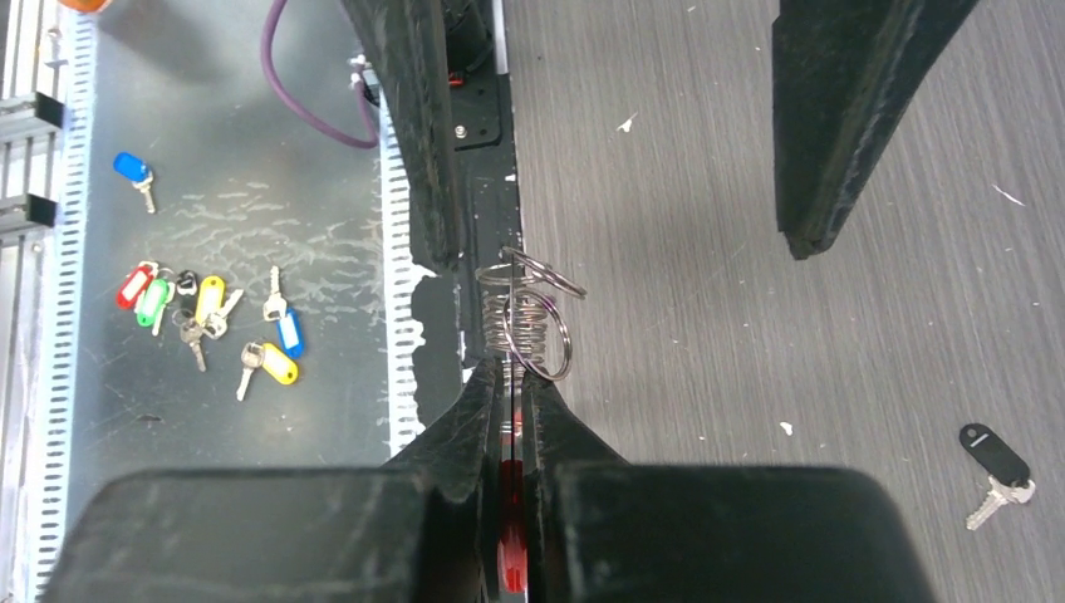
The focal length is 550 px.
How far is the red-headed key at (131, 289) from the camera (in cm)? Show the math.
Actual size: about 5.5 cm
Edge pixels: (119, 307), (152, 262)
Apparent size = sqrt((152 - 119)^2 + (307 - 262)^2) = 56 px
Distance from the camera = focal length * actual size / apparent size = 550 * 5.5 / 56 = 54.0 cm
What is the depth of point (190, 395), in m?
0.506
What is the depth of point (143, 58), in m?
0.584
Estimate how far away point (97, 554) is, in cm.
3.1
